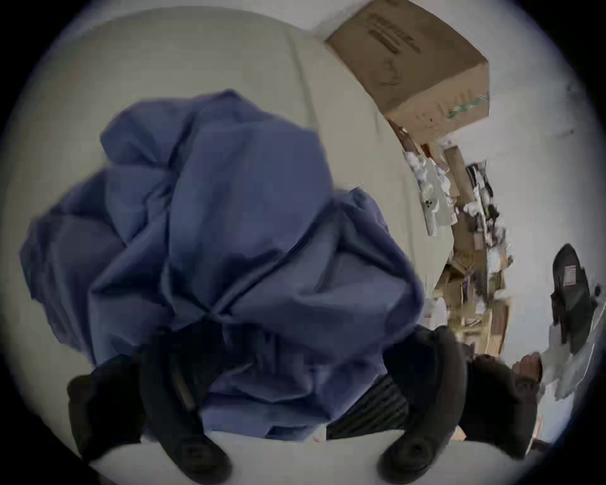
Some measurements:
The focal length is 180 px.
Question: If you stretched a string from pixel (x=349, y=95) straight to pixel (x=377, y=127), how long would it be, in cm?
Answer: 10

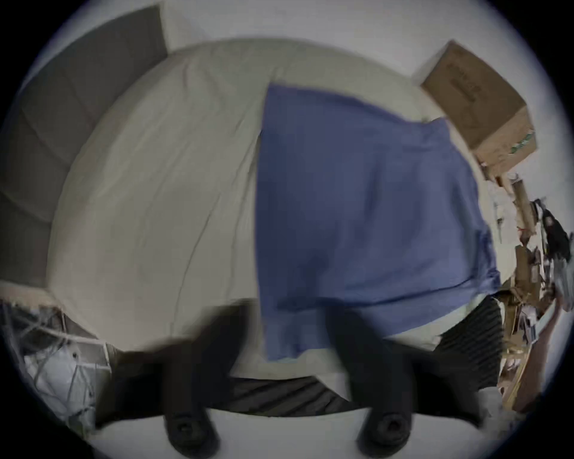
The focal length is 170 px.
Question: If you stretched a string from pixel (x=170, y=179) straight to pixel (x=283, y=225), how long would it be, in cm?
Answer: 17

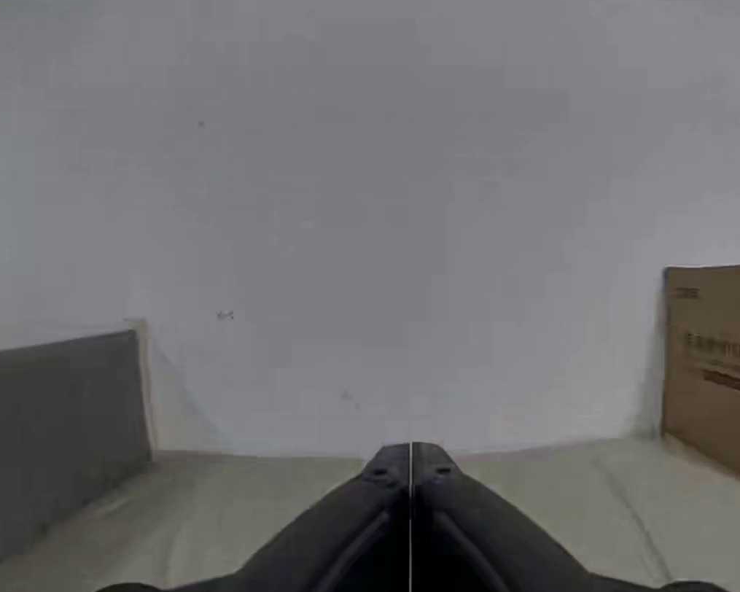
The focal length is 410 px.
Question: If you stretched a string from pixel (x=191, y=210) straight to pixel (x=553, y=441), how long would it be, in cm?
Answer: 119

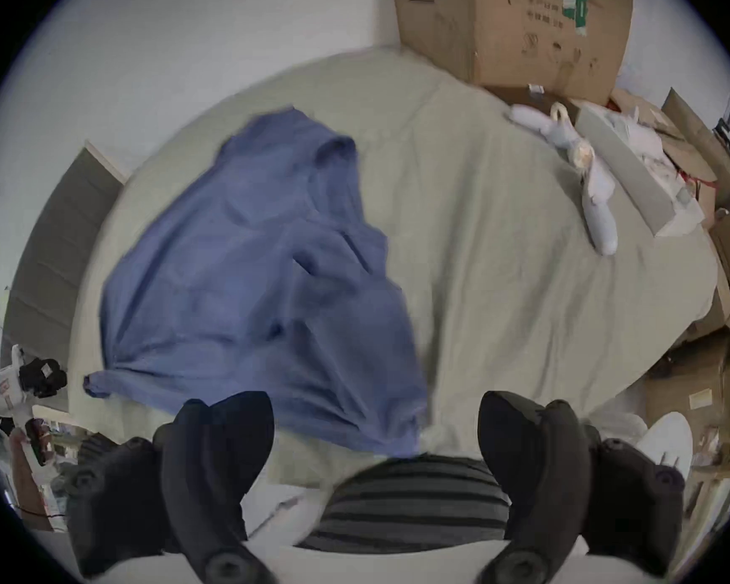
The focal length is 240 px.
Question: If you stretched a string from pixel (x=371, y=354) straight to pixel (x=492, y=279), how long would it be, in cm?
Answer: 14

